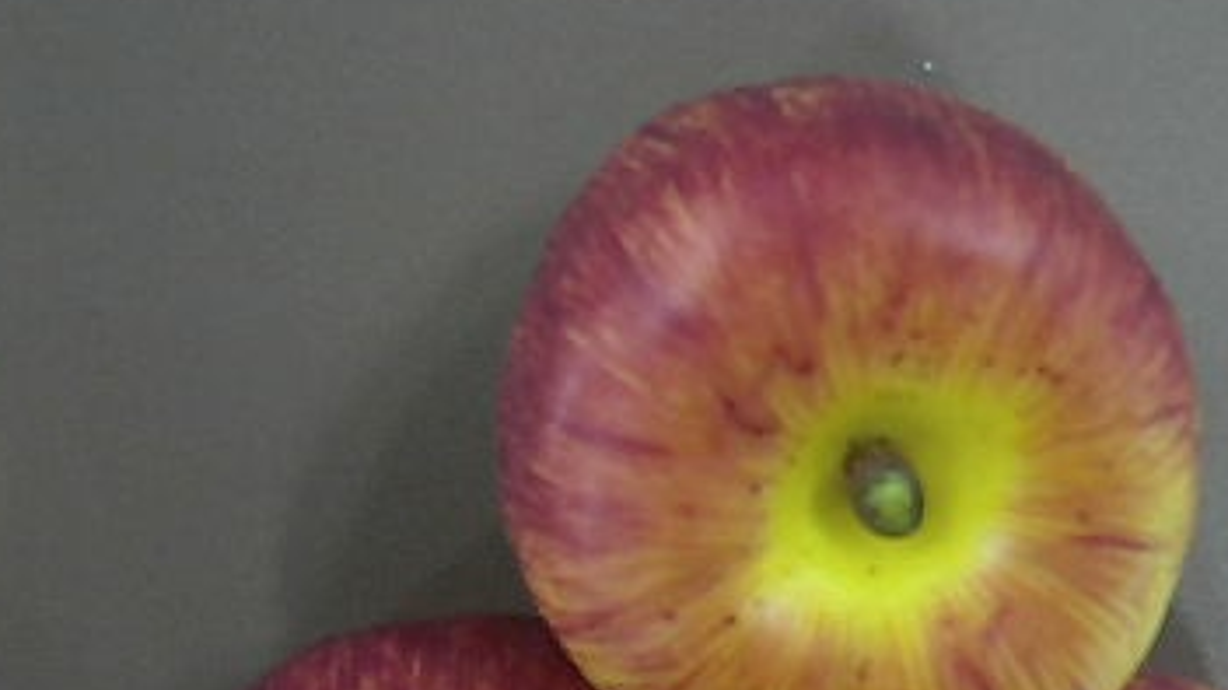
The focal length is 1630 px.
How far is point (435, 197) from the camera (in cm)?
19.3
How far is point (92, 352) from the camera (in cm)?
19.2
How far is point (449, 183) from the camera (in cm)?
19.3
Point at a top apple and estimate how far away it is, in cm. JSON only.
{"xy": [848, 422], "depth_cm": 14.1}
